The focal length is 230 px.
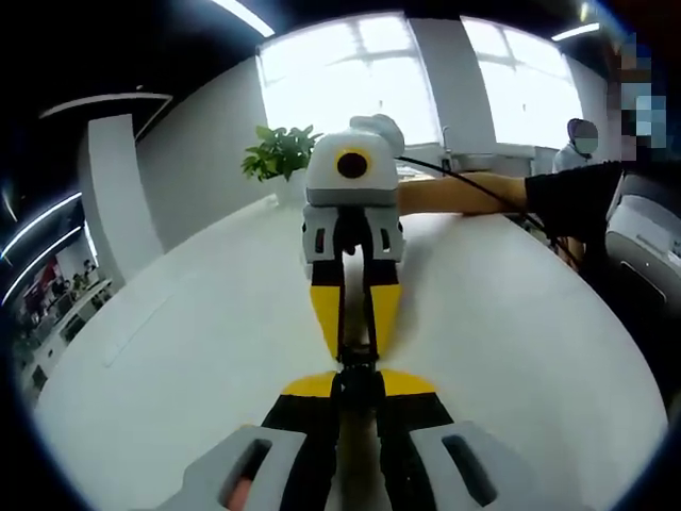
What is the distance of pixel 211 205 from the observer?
2.17 metres

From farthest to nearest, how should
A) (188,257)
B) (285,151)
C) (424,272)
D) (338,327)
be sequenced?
(285,151) > (188,257) > (424,272) > (338,327)

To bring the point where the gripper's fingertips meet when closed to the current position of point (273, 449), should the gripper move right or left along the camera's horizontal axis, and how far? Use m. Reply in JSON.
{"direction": "left", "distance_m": 0.019}

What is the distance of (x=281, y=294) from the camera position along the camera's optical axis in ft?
0.78

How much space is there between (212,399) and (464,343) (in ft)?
0.59

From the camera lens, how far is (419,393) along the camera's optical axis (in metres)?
0.08

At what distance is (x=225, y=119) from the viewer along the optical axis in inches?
69.01

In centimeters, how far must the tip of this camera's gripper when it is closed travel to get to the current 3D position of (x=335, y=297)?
4.1

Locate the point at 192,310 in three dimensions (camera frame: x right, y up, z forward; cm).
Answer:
(-21.3, -5.4, 24.6)

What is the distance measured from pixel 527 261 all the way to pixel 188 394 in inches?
13.30

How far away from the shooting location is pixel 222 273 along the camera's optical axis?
0.33 meters

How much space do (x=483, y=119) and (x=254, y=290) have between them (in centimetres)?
260.3

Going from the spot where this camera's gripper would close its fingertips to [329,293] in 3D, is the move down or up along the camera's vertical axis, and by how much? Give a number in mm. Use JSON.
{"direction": "up", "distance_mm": 35}

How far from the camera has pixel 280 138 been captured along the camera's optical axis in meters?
0.78

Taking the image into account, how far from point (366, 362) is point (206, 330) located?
0.573 ft

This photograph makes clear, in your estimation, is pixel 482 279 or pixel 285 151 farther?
pixel 285 151

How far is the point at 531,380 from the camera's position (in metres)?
0.09

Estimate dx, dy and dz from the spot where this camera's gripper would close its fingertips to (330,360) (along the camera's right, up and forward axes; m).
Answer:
(-0.012, -0.011, 0.021)

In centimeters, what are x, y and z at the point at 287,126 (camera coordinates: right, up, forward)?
(-64.6, 145.9, 191.7)

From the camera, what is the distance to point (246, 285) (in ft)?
0.90

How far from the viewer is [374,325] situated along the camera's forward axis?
0.471 ft

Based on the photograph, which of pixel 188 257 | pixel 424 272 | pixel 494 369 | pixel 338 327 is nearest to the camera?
pixel 494 369

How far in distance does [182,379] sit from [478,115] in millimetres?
2703

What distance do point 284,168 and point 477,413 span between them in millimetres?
872

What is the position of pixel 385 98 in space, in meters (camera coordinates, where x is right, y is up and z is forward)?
(0.344, 1.709, 1.782)

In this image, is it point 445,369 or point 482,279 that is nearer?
point 445,369

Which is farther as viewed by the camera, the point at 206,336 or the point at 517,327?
the point at 206,336
